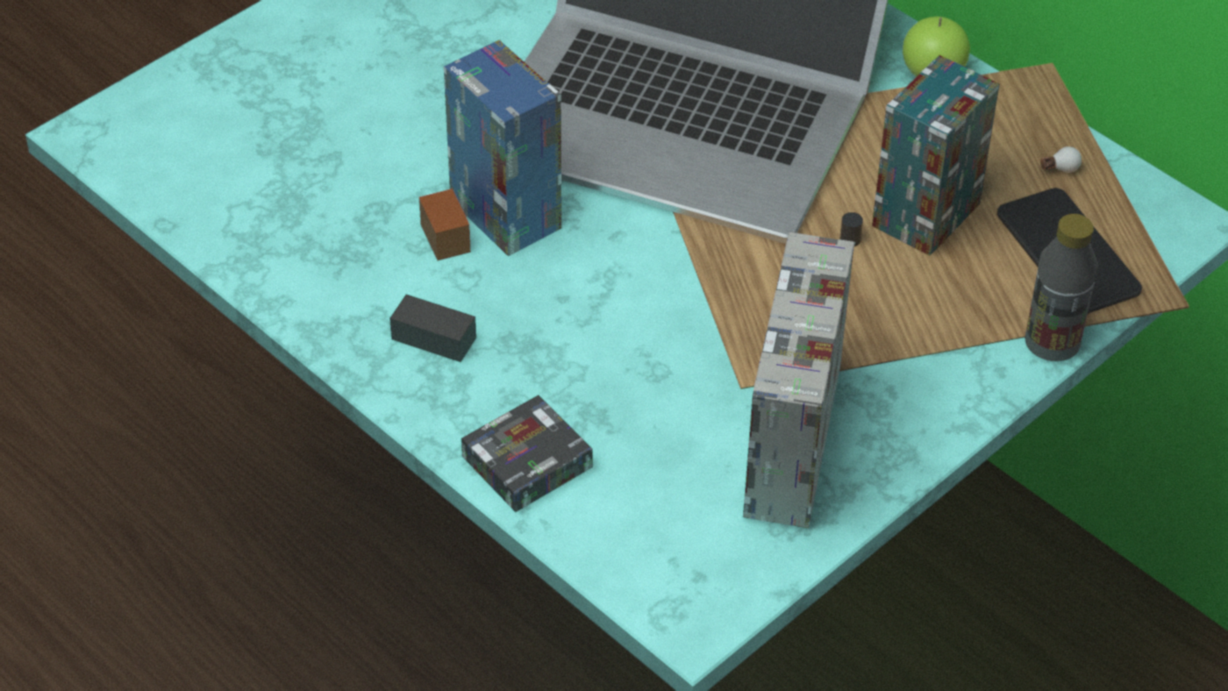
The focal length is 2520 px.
Relative to the camera, the box at pixel (934, 154) sits at a depth of 2.27 m.
The bulb at pixel (1063, 160) is at a depth of 2.43 m.
Measured from the camera, the point at (31, 3) is 3.95 m away.
As the crow flies, the bulb at pixel (1063, 160) to the box at pixel (934, 154) is 0.21 m.
